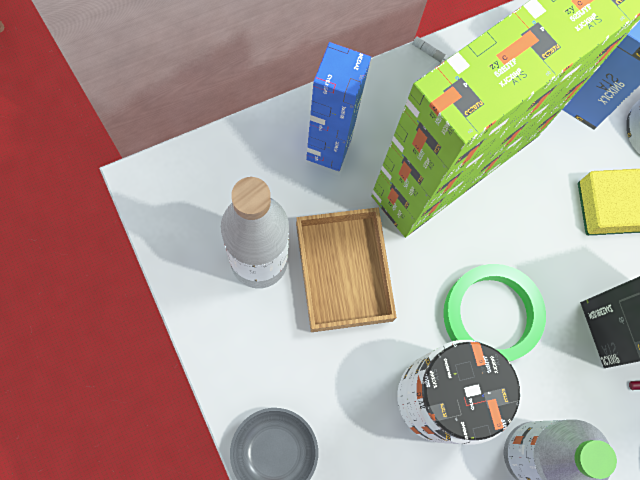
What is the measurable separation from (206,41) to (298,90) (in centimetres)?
56.3

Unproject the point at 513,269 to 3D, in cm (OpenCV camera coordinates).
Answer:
(20.0, 3.1, 80.4)

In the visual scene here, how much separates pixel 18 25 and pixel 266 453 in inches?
59.52

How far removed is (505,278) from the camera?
31.73 inches

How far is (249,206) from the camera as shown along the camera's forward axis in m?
0.592

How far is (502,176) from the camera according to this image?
85.4 cm

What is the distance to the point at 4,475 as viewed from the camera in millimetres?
1646

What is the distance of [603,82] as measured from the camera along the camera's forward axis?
2.593ft

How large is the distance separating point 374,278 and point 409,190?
0.423 ft

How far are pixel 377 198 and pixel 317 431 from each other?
0.817ft

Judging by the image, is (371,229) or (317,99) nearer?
(317,99)

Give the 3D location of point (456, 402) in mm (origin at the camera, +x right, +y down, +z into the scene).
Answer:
(115, 137, 655)

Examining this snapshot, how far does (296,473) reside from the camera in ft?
2.498

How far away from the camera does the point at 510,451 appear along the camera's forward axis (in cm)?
76.0

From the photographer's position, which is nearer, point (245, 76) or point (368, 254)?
point (368, 254)

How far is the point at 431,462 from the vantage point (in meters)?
0.777

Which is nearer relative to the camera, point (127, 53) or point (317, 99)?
point (317, 99)
